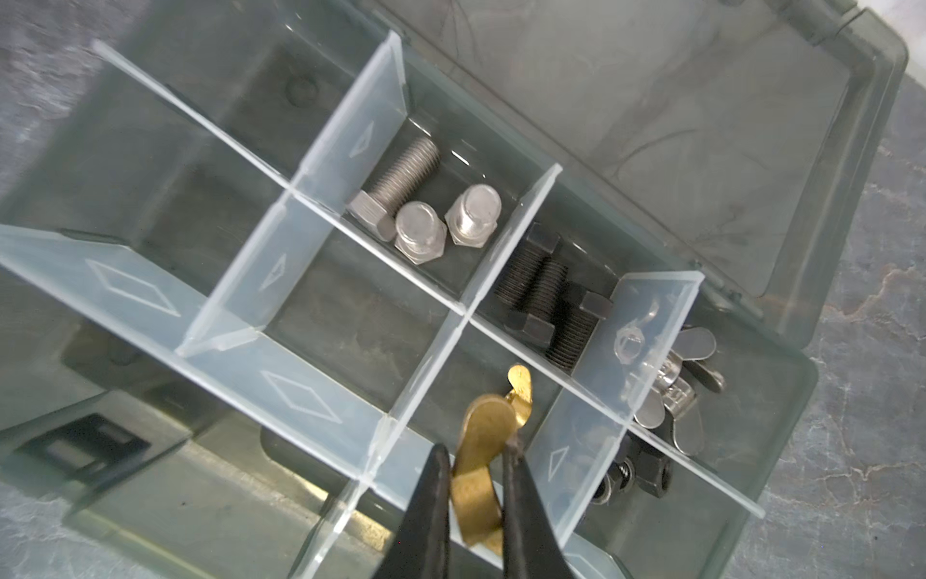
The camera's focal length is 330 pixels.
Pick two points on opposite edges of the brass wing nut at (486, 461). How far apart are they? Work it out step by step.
Real size ~ 3.6 cm
Edges: (469, 546), (500, 395)
Apparent size = sqrt((500 - 469)**2 + (546 - 395)**2) = 154 px
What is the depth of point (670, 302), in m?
0.134
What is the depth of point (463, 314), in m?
0.116
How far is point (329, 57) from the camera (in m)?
0.160
